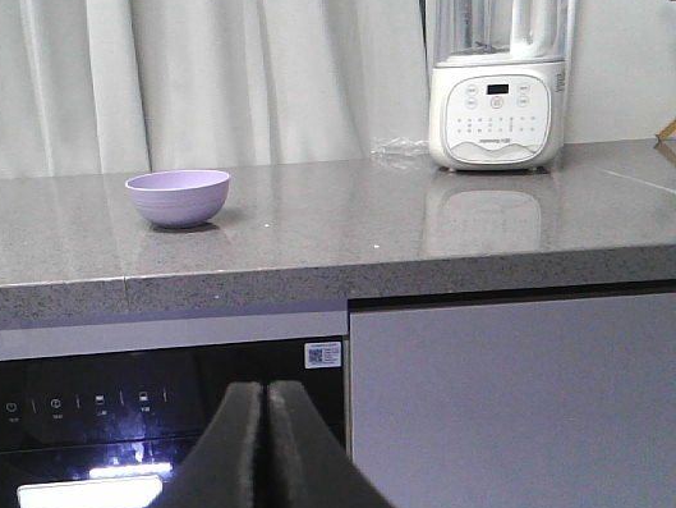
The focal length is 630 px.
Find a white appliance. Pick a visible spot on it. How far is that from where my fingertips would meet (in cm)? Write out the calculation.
Where the fingertips would meet: at (267, 428), depth ≈ 12.0 cm
White appliance: at (501, 44), depth ≈ 102.0 cm
Forward = object depth − fingertip depth = 102.0 − 12.0 = 90.0 cm
Right of the fingertips ≈ 37.4 cm
Down from the fingertips ≈ -39.0 cm
Distance = √(forward² + right² + down²) = √(90.0² + 37.4² + (-39.0)²) = 105.0 cm
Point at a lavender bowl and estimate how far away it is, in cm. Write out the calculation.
Location: (178, 200)
Opposite edges: (132, 198), (225, 198)
Span in pixels = 225 − 132 = 93 px
True span ≈ 11.4 cm
Depth = focal length × true span / span in pixels = 630 × 11.4 / 93 = 77.2 cm
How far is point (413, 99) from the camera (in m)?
1.230
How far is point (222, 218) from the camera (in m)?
0.843
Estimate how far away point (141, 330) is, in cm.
67.4
